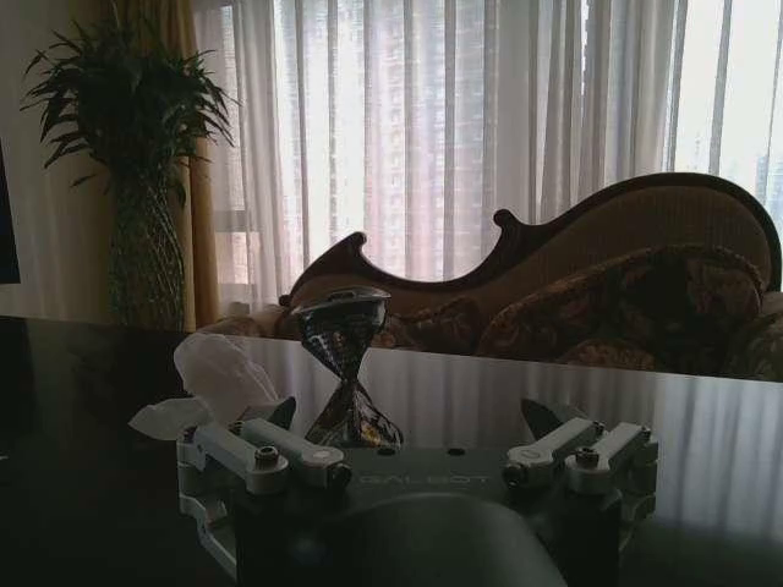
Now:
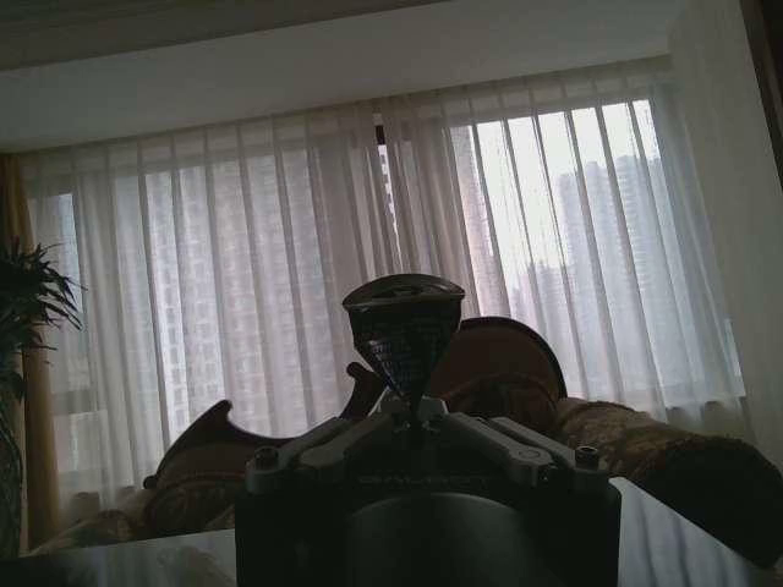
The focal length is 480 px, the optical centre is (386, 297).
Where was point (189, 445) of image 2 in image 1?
[321, 272]
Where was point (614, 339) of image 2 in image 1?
out of view
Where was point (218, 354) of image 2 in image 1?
[361, 189]
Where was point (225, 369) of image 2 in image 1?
[367, 206]
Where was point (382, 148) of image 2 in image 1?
out of view
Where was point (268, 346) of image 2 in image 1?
[413, 187]
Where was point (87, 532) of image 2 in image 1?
[224, 330]
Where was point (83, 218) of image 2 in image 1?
[242, 31]
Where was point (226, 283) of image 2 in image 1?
[377, 111]
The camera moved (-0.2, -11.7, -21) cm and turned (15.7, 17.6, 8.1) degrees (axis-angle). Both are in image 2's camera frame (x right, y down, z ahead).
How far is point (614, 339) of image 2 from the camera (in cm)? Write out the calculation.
Match in image 1: out of view, so can't triangulate
Estimated depth ≈ 249.0 cm
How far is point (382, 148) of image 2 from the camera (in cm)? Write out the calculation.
Match in image 1: out of view, so can't triangulate
Estimated depth ≈ 263.8 cm
